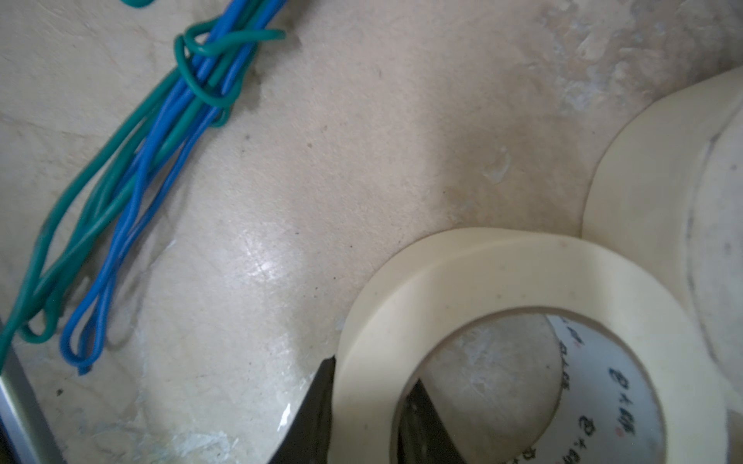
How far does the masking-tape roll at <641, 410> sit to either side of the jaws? right: 81mm
